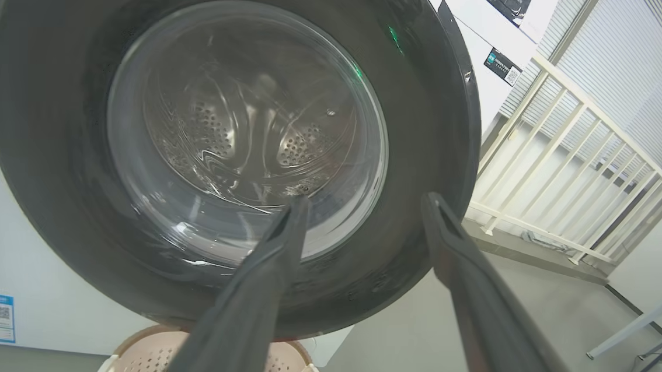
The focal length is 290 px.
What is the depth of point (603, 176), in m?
1.911
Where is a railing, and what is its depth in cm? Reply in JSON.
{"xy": [572, 184], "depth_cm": 185.8}
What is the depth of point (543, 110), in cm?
156.5
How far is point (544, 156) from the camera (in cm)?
166.9
